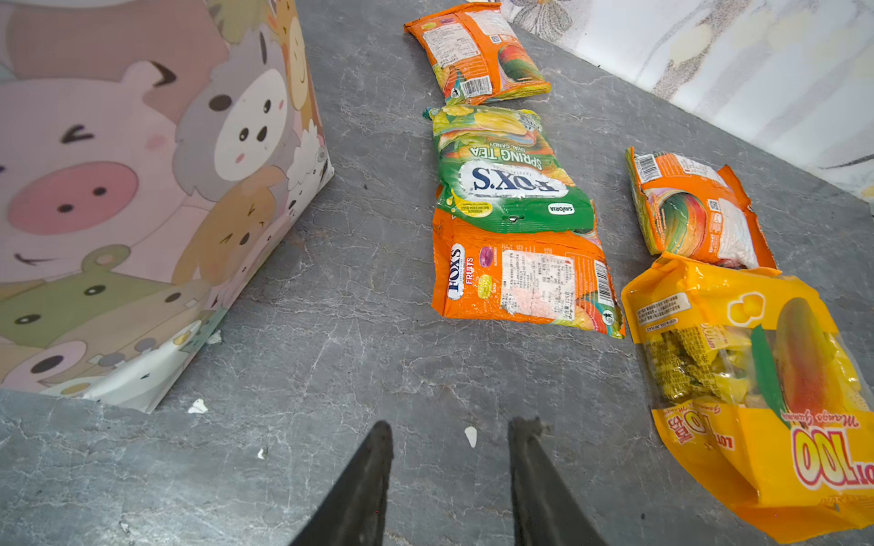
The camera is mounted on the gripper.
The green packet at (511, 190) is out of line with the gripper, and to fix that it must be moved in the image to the left.
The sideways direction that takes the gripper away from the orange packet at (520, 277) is left.
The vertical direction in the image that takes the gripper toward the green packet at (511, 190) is up.
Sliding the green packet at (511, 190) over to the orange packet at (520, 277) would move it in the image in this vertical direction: down.
